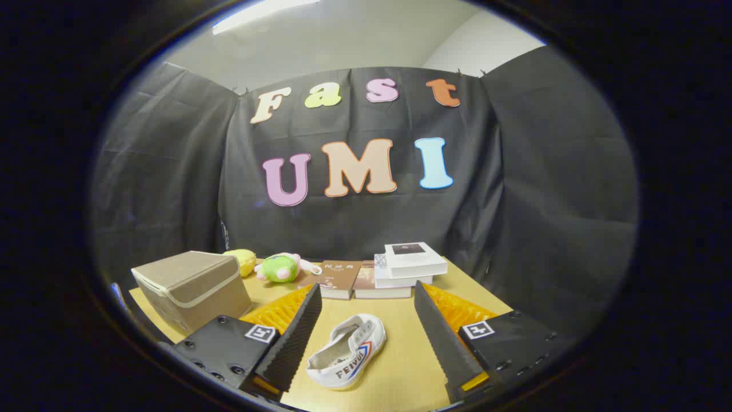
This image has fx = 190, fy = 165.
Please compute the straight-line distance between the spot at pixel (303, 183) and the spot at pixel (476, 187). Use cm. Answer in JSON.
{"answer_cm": 96.2}
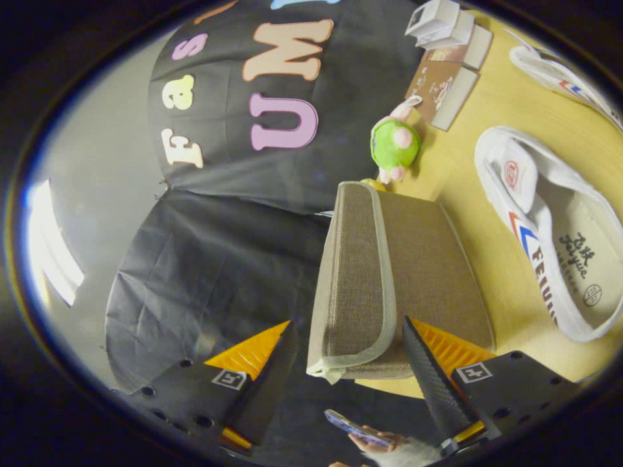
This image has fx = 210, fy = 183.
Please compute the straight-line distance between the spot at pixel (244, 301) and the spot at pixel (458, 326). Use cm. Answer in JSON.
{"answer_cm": 83.4}
